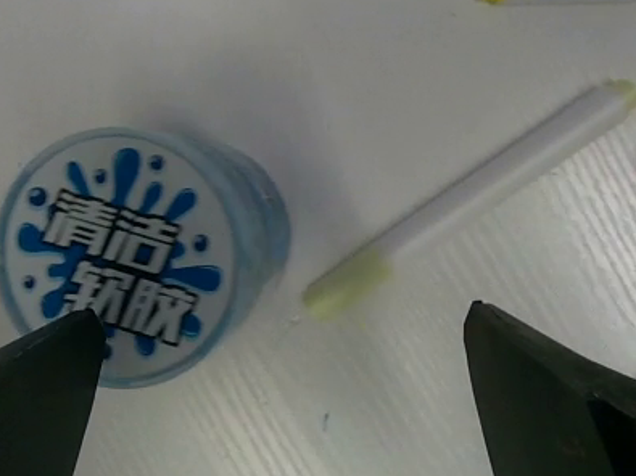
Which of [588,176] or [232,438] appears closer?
[588,176]

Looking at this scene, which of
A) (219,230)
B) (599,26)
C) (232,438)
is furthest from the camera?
(232,438)

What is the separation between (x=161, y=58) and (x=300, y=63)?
47mm

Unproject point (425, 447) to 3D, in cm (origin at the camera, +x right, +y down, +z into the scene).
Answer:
(3.6, 7.1, 21.4)

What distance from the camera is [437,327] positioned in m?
0.210

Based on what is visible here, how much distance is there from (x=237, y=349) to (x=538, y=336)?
122 mm

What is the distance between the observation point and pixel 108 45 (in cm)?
21.3

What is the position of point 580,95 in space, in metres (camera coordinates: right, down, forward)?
(0.081, -0.044, 0.198)

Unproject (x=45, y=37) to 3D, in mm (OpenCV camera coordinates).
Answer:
(-94, -69, 215)

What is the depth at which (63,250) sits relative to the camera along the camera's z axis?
0.157 meters

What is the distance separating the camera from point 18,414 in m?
0.106

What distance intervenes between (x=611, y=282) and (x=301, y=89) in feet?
0.382

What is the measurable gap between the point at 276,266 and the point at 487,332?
0.308ft

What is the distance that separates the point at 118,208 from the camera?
0.503ft

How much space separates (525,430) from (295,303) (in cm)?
11.3

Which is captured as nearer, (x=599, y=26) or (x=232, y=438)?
(x=599, y=26)

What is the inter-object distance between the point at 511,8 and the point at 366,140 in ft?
0.198

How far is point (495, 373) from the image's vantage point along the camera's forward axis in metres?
0.128

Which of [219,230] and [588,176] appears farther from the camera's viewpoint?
[588,176]

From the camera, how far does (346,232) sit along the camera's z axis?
0.210 m

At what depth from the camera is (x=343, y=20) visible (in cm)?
20.4

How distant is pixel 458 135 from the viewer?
0.203 metres

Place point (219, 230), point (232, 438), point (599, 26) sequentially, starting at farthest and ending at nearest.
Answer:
point (232, 438) > point (599, 26) > point (219, 230)
